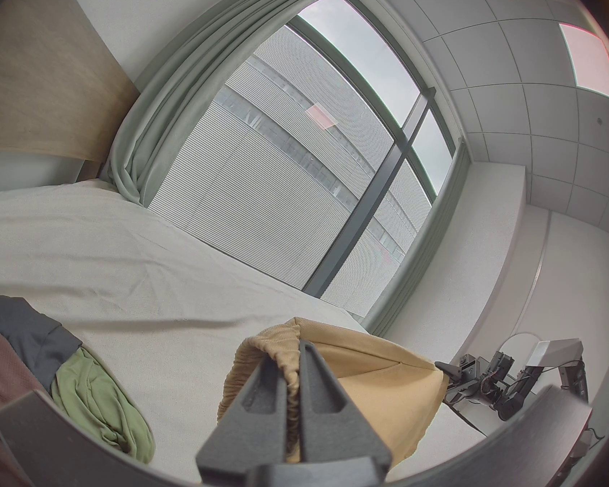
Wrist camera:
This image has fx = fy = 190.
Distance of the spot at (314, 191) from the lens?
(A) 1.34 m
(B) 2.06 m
A
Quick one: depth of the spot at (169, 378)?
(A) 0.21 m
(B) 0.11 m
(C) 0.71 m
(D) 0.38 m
A
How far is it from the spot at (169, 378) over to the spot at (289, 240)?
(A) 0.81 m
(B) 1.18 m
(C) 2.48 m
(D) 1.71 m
B
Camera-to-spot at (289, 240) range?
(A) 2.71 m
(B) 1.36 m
B
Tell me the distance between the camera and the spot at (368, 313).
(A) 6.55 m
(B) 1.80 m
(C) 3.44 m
B
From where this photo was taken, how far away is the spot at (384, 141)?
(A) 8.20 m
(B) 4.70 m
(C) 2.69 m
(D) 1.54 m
D
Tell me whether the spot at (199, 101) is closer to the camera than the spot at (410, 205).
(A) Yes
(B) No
A
